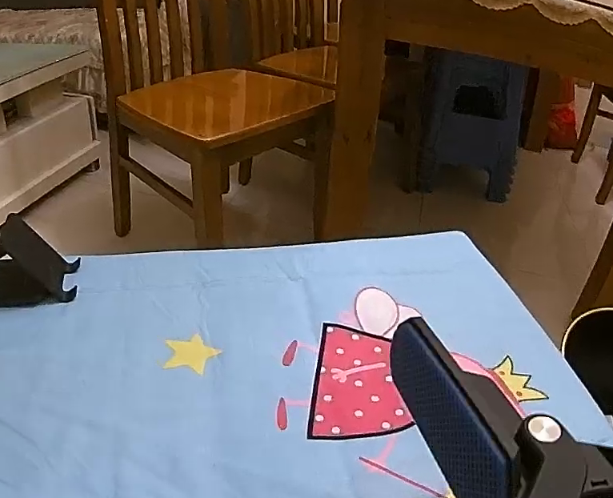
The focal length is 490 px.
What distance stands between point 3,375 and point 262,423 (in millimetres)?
223

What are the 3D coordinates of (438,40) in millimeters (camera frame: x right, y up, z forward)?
(266, 376, 844)

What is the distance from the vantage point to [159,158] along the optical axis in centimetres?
168.6

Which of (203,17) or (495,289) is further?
(203,17)

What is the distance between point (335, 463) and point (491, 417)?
0.938 feet

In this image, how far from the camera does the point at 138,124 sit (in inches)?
38.83

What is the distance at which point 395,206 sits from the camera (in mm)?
1563

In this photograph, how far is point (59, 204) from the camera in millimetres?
1378

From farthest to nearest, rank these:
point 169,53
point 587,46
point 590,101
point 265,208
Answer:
1. point 590,101
2. point 265,208
3. point 169,53
4. point 587,46

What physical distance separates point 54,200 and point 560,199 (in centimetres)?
180.6

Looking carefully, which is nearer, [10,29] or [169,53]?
[169,53]

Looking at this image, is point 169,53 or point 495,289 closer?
point 495,289

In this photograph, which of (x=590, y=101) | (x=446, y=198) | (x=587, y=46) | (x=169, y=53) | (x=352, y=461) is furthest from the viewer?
(x=590, y=101)

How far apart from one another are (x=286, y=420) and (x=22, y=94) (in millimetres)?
1328

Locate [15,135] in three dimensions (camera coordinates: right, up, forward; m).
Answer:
(-0.820, 0.315, 1.191)

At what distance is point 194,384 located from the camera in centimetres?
38.6

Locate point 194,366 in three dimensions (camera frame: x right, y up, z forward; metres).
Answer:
(-0.092, -0.101, 0.403)

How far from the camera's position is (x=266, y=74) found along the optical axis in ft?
3.993

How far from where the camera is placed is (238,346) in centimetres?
42.7

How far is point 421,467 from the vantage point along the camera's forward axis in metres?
0.340

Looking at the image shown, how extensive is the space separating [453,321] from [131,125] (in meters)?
0.834

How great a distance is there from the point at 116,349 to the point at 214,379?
0.093 metres

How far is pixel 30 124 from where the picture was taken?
4.071 feet
